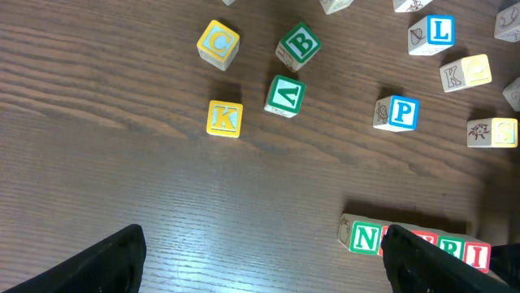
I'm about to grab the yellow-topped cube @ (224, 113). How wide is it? Best guess: 2.9 centimetres.
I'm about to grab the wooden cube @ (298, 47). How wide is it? Best guess: 3.9 centimetres.
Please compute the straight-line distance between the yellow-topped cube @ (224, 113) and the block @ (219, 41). About 6.6 centimetres, straight-line.
